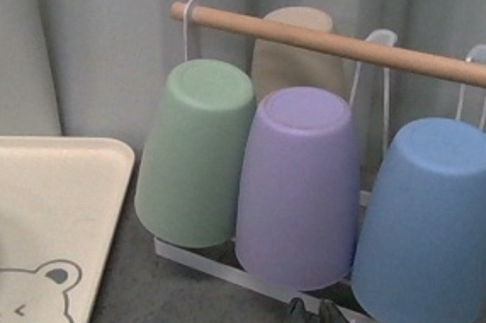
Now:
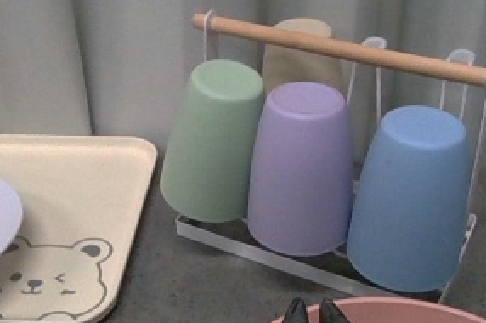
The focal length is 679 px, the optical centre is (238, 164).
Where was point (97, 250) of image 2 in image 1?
[64, 275]
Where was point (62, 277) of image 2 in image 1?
[22, 310]
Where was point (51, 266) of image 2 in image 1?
[11, 295]
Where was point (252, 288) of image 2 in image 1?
[241, 320]
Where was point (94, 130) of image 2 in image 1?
[63, 127]
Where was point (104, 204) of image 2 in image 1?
[73, 219]
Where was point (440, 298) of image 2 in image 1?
out of view
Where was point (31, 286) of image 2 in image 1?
out of view
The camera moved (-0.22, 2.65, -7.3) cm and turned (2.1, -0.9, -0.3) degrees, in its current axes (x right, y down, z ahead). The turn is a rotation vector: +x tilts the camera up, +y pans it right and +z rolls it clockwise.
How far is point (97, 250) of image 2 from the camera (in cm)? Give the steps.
Same point in image 1: (64, 275)
Lens distortion: small
Corrected for the turn = (64, 275) rotated by (-2.1, 0.9, 0.3) degrees = (74, 299)
Disparity in y = 299 − 250 = 49 px
Pixels from centre = 299 − 164 = 135 px
Depth = (focal length × move down − pixels from centre × move ahead) / disparity = (679 × 2.65 − 135 × (-7.3)) / 49 = (1799.35 − (-985.5)) / 49 = 2784.85 / 49 = 56.8 cm
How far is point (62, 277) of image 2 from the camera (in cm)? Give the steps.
Same point in image 1: (22, 310)
Lens distortion: small
Corrected for the turn = (22, 310) rotated by (-2.1, 0.9, 0.3) degrees = (31, 334)
Disparity in y = 334 − 277 = 57 px
Pixels from centre = 334 − 164 = 170 px
Depth = (focal length × move down − pixels from centre × move ahead) / disparity = (679 × 2.65 − 170 × (-7.3)) / 57 = (1799.35 − (-1241)) / 57 = 3040.35 / 57 = 53.3 cm
